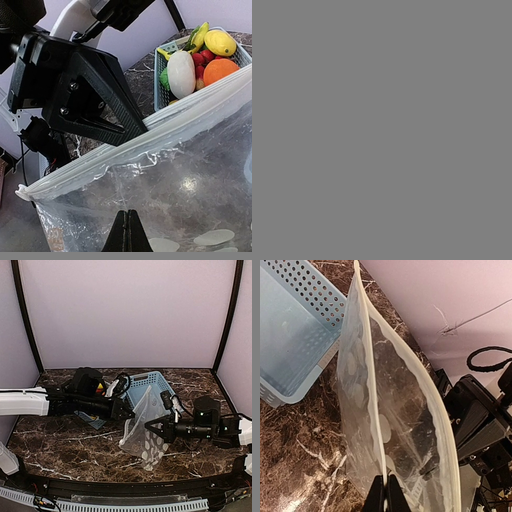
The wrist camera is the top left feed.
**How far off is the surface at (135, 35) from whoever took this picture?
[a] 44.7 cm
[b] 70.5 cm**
b

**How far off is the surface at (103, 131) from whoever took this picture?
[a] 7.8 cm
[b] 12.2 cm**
b

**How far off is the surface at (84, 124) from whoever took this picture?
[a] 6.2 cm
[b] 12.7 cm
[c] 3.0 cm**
b

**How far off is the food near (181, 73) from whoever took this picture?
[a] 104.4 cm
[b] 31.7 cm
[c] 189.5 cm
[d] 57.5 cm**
b

